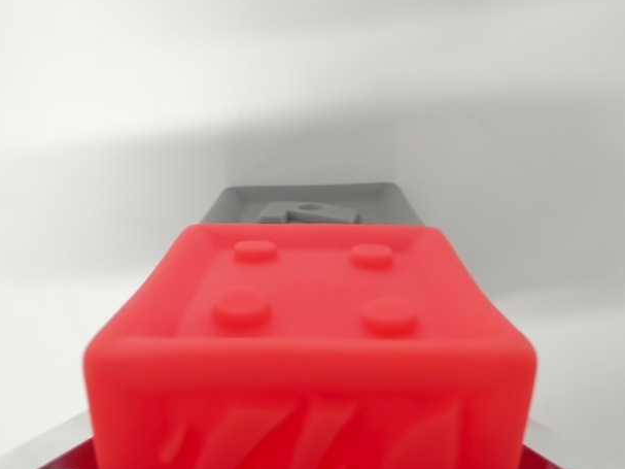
What depth does the camera see pixel column 2, row 446 at? Say it as you would aloud.
twenty centimetres

please estimate depth for pixel column 324, row 368
Say it as you would aloud.
six centimetres

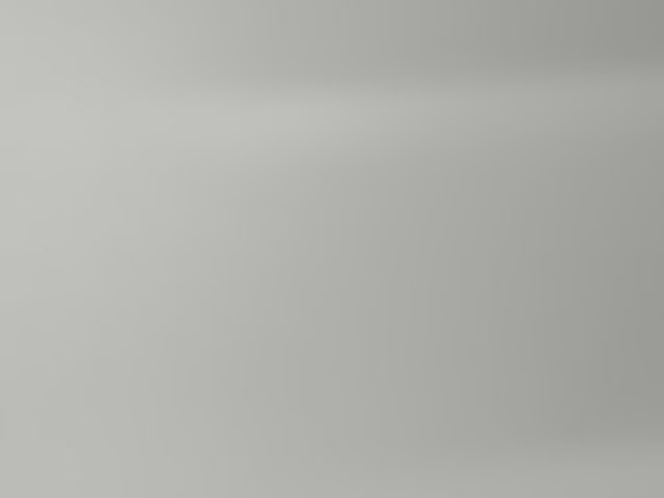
What depth does the camera see pixel column 660, row 376 at? Say it as you would aloud.
forty-one centimetres

please estimate depth for pixel column 25, row 281
Say it as you would aloud.
forty-one centimetres

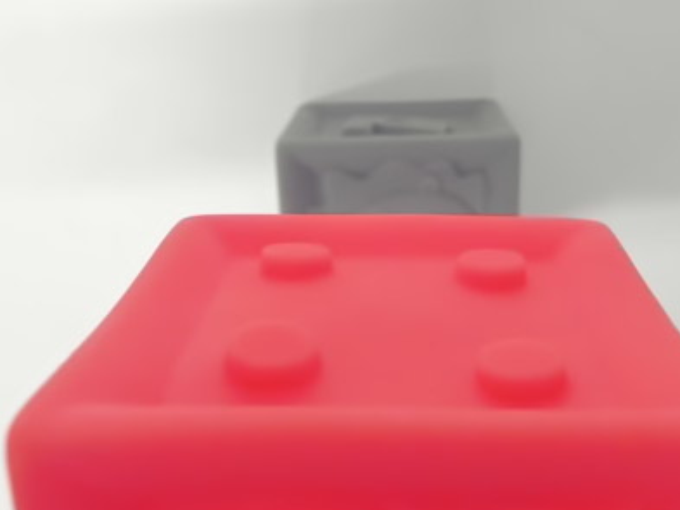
What depth does the camera see pixel column 509, row 369 at? Say it as you would aloud.
seven centimetres

please estimate depth for pixel column 284, row 270
Say it as you would aloud.
nine centimetres

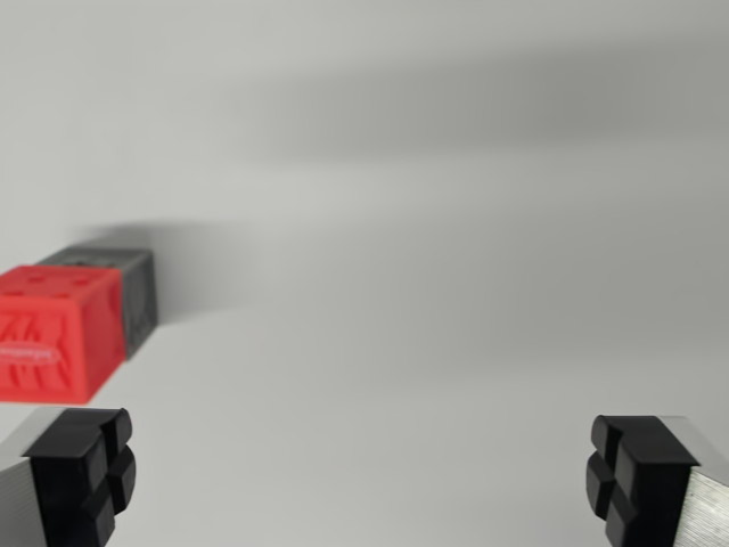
What depth does the camera see pixel column 677, row 391 at? Say it as you would aloud.
forty centimetres

please estimate depth for pixel column 414, row 336
Say it as you would aloud.
thirty-nine centimetres

